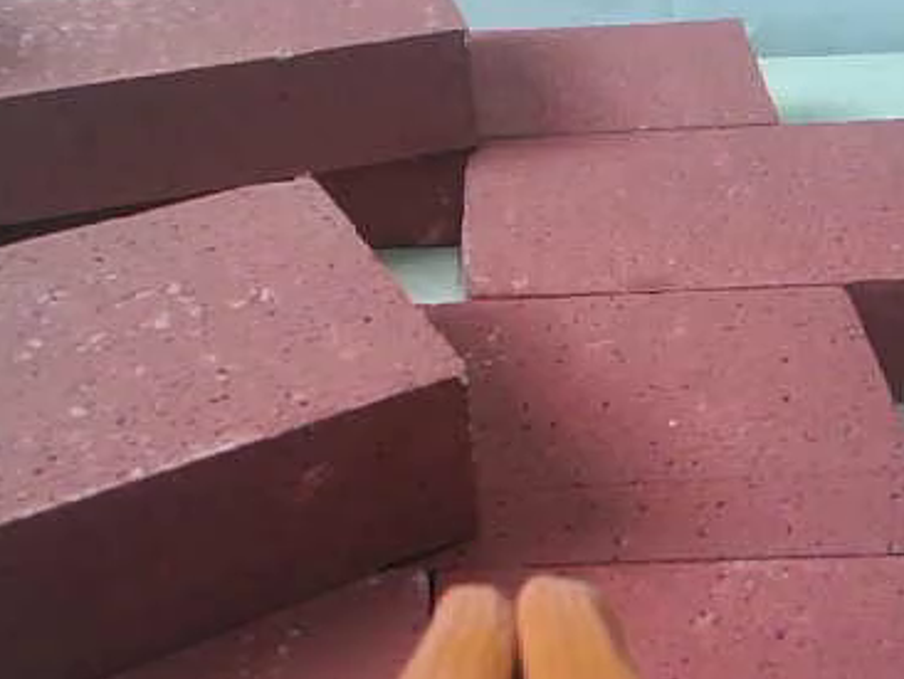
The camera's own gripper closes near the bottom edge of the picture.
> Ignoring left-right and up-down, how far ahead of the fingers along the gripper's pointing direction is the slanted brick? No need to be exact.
Around 13 cm.
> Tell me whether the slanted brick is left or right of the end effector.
Left.
